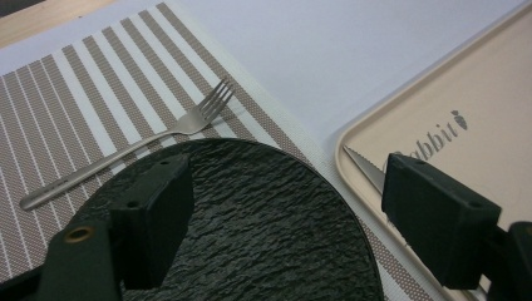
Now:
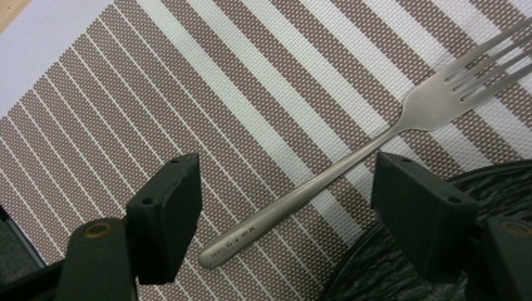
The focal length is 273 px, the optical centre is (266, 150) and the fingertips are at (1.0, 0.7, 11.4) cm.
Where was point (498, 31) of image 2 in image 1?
[219, 80]
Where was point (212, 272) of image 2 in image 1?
[27, 214]
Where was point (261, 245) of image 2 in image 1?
[70, 195]
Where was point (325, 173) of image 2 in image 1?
[124, 150]
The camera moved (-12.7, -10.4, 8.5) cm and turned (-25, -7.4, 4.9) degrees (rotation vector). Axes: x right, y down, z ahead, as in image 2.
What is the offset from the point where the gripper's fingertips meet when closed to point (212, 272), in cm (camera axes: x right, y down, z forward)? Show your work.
Same point in image 1: (27, 214)
Lens distortion: small
Corrected for the turn = (27, 214) rotated by (25, 7.4, -4.9) degrees = (87, 109)
Shift in y = 109 − 272 = -163 px
Pixels from centre = 109 − 150 = -41 px
Depth = (focal length × move down − pixels from centre × move ahead) ÷ shift = (273 × (-10.4) − (-41) × 8.5) ÷ (-163) = (-2839.2 − (-348.5)) ÷ (-163) = -2490.7 ÷ (-163) = 15.3 cm
Right of the camera = (x − centre x) × depth ÷ focal length = (212 − 266) × 15.3 ÷ 273 = -3.0 cm
Down from the camera = (y − centre y) × depth ÷ focal length = (272 − 150) × 15.3 ÷ 273 = 6.8 cm
From the fingertips = (right, down, depth) − fingertips = (-3.0, 6.8, 15.3) − (1.0, 0.7, 11.4) = (-4.0, 6.1, 3.9) cm
Between the fingers? no
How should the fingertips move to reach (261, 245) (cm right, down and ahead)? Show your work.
Same point in image 1: (70, 195)
Lens distortion: small
Corrected for the turn = (70, 195) rotated by (25, 7.4, -4.9) degrees = (117, 89)
Shift in y = 89 − 245 = -156 px
Pixels from centre = 89 − 150 = -61 px
Depth = (focal length × move down − pixels from centre × move ahead) ÷ shift = (273 × (-10.4) − (-61) × 8.5) ÷ (-156) = (-2839.2 − (-518.5)) ÷ (-156) = -2320.7 ÷ (-156) = 14.9 cm
Right of the camera = (x − centre x) × depth ÷ focal length = (261 − 266) × 14.9 ÷ 273 = -0.3 cm
Down from the camera = (y − centre y) × depth ÷ focal length = (245 − 150) × 14.9 ÷ 273 = 5.2 cm
From the fingertips = (right, down, depth) − fingertips = (-0.3, 5.2, 14.9) − (1.0, 0.7, 11.4) = (-1.3, 4.5, 3.5) cm
Between the fingers? no
